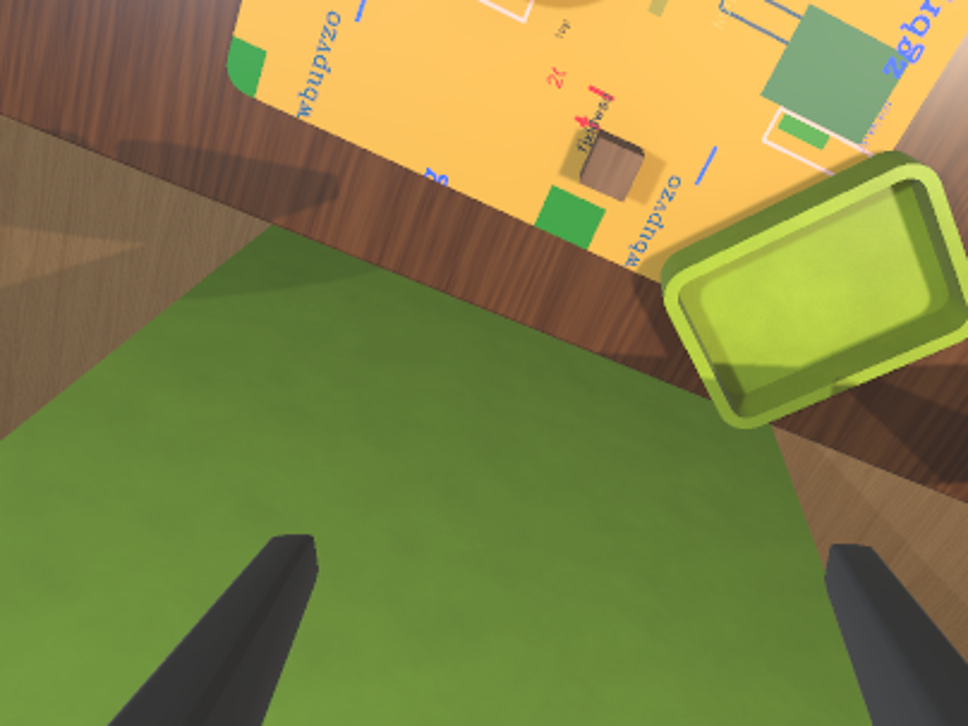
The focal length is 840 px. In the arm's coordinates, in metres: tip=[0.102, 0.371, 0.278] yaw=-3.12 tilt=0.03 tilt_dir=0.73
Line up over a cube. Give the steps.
Cube: pixel (612, 166)
Spot straight below the gripper: (590, 167)
Error right in the image: about 0.009 m
Error up in the image: about 0.000 m
Image right, in the arm's axes = (cos(yaw), sin(yaw)) = (cos(-3.12), sin(-3.12)) = (-1.000, -0.022)
Image up, in the arm's axes = (-sin(yaw), cos(yaw)) = (0.022, -1.000)
Move = error right * image right + error up * image up = 0.009 * (-1.000, -0.022) + 0.000 * (0.022, -1.000) = (-0.009, 0.000) m
Goal = tip + move = (0.102, 0.371) + (-0.009, 0.000) = (0.093, 0.371) m
Distance to move = sqrt((-0.009)^2 + 0.000^2) = 0.009 m
Lined up already (within 0.02 m)? 0.009 < 0.02, so yes
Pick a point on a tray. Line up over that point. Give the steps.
Tray: pixel (823, 291)
Spot straight below the gripper: (590, 167)
Error right in the image: about 0.112 m
Error up in the image: about -0.059 m
Image right, in the arm's axes = (cos(yaw), sin(yaw)) = (cos(-3.12), sin(-3.12)) = (-1.000, -0.022)
Image up, in the arm's axes = (-sin(yaw), cos(yaw)) = (0.022, -1.000)
Move = error right * image right + error up * image up = 0.112 * (-1.000, -0.022) + (-0.059) * (0.022, -1.000) = (-0.113, 0.057) m
Goal = tip + move = (0.102, 0.371) + (-0.113, 0.057) = (-0.011, 0.428) m
Distance to move = sqrt((-0.113)^2 + 0.057^2) = 0.127 m
Lined up already (within 0.02 m)? 0.127 >= 0.02, so no
